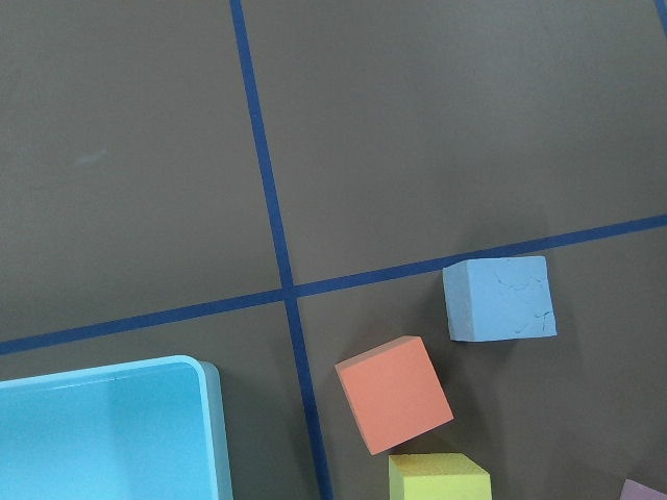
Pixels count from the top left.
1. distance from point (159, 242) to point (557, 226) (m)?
0.339m
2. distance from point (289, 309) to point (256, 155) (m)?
0.134m
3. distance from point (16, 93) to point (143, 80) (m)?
0.106m
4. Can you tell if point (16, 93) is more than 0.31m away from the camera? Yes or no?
yes
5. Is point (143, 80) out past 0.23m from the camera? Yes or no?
yes
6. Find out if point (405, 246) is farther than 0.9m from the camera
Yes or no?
no
